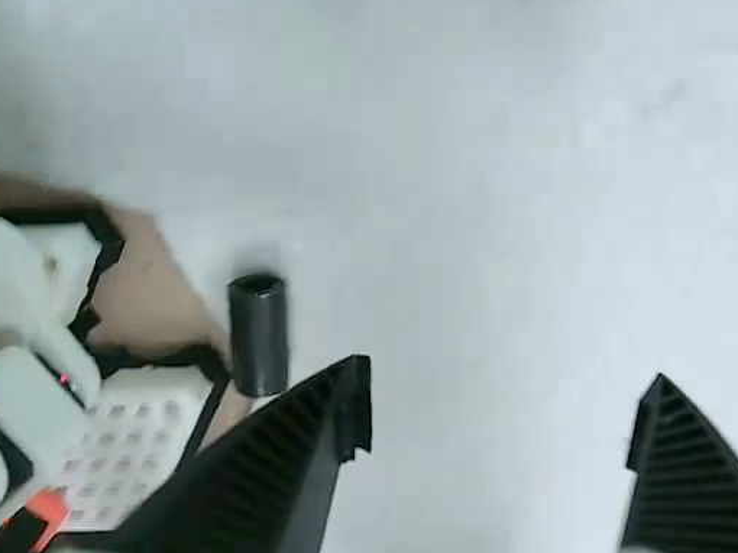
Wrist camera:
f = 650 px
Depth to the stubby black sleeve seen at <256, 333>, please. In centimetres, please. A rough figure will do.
Around 19 centimetres.
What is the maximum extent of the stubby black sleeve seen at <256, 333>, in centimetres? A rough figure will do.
Looks like 4 centimetres.
